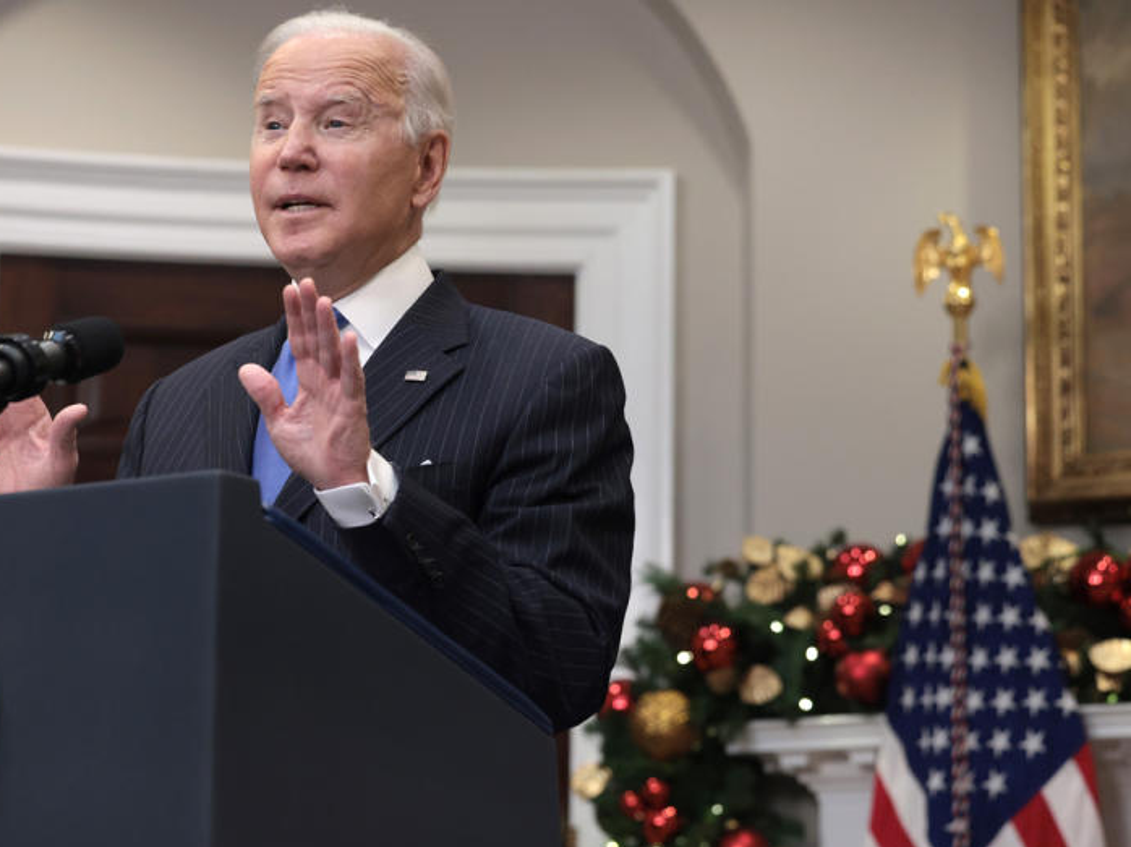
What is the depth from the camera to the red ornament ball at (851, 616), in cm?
838.3
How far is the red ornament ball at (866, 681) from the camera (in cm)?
825.8
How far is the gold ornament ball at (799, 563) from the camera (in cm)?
875.0
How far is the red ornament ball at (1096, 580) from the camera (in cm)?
787.9
